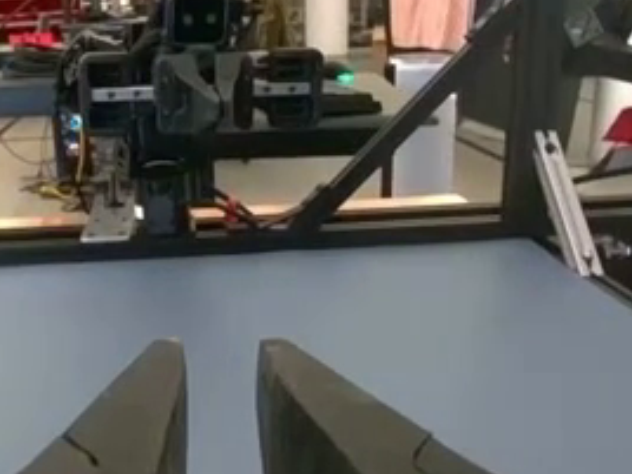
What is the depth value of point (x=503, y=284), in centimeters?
About 69.1 cm.
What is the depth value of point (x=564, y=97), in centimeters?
About 79.3 cm.
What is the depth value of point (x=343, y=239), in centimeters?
About 78.5 cm.
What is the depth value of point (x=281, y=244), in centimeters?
About 77.5 cm.
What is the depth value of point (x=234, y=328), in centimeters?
About 59.2 cm.
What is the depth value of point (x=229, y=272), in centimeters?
About 71.0 cm.
